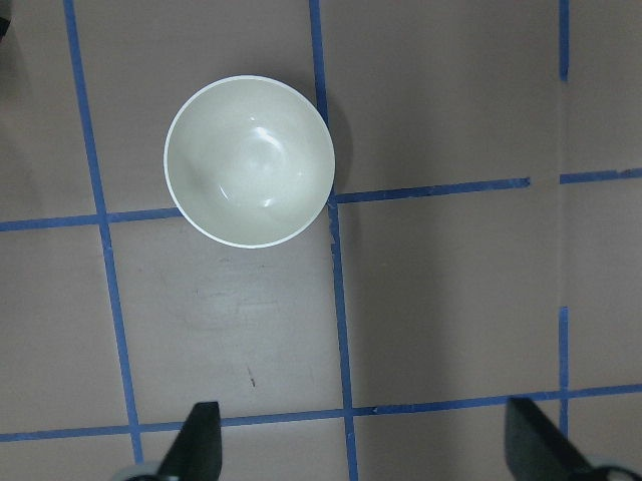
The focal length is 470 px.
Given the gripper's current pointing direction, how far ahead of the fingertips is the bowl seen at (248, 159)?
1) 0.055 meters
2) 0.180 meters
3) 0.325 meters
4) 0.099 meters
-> 3
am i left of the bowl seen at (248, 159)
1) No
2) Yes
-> 1
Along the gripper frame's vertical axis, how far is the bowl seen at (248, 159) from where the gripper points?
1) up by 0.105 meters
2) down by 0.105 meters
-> 1
